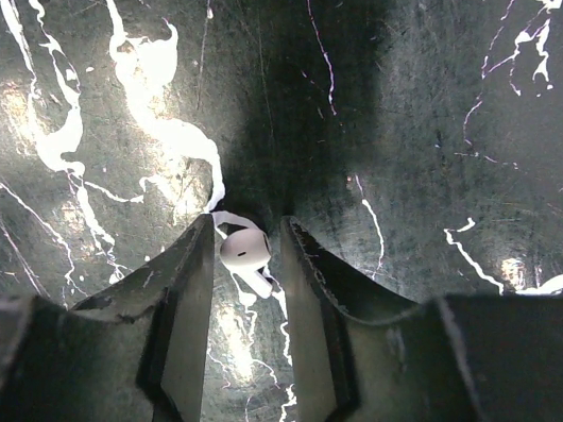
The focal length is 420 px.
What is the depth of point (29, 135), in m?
0.147
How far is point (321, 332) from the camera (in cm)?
6.0
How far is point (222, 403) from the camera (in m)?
0.196
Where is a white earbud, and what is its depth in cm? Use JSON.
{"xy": [243, 252], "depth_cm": 15.0}
